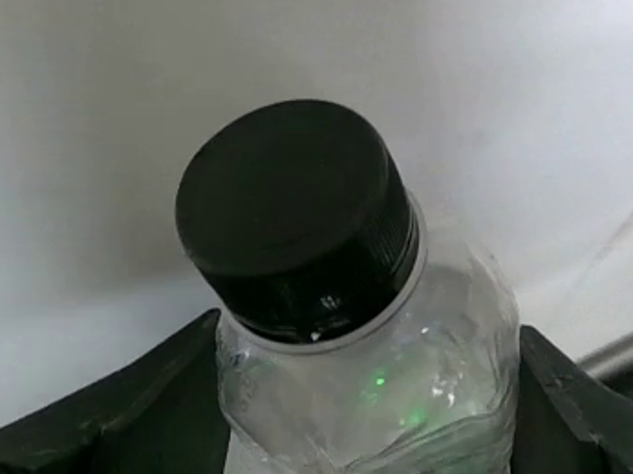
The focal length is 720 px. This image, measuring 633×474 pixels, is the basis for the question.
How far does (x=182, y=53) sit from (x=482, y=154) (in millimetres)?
81

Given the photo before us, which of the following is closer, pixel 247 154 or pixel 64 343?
pixel 247 154

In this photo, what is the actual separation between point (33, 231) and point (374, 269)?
0.07 meters

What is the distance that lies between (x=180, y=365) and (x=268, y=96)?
2.12 inches

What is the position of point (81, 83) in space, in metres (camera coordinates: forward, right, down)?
(0.121, -0.038, -0.025)

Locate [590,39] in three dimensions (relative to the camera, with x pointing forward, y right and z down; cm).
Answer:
(17.0, 6.7, -4.8)

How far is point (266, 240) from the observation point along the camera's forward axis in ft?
0.31

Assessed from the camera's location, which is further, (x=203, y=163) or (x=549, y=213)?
(x=549, y=213)

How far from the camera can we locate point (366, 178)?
0.320 feet

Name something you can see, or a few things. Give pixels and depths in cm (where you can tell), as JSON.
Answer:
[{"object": "clear plastic bottle", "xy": [363, 412]}, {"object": "black cap", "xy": [293, 215], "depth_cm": 9.6}]

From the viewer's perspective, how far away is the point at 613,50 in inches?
6.94

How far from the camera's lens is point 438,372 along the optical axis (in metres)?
0.12

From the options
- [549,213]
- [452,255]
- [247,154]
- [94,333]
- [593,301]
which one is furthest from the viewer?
[593,301]

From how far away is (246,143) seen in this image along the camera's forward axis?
0.10 m

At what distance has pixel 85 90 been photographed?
0.401 feet

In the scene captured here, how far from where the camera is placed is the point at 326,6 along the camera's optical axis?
0.13 meters

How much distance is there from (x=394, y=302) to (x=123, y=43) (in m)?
0.06

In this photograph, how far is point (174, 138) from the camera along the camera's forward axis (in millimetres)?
135
